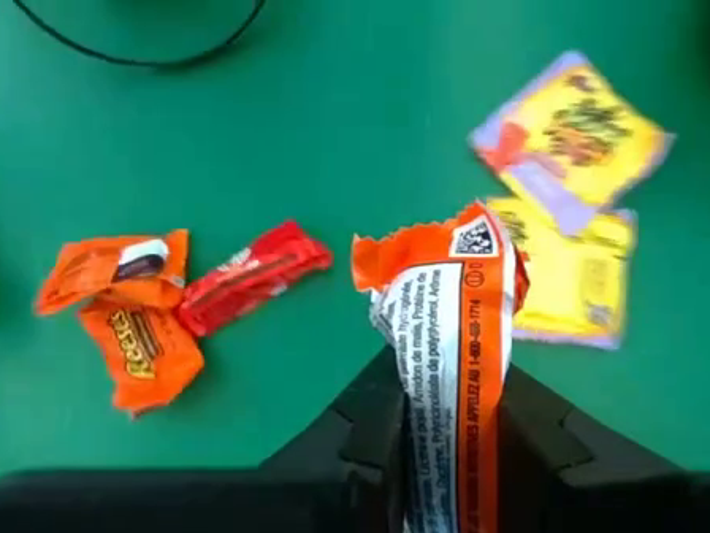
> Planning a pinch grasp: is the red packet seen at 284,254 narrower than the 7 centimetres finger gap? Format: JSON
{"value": true}
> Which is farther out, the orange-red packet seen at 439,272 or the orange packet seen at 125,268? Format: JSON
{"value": "orange packet"}
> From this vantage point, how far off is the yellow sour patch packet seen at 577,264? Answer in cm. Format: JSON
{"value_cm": 26.9}
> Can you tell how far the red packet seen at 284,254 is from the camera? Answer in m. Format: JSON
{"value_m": 0.277}
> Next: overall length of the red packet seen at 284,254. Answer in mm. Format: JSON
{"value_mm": 83}
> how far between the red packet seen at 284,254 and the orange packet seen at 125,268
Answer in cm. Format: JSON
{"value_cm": 8.5}
